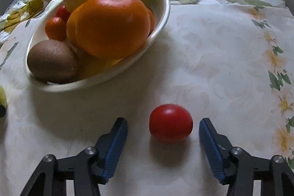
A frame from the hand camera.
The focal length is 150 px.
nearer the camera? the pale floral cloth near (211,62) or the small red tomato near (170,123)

the small red tomato

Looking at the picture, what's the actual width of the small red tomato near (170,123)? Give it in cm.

roughly 3.2 cm

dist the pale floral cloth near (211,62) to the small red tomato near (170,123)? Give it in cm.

Somewhere around 8.3 cm.

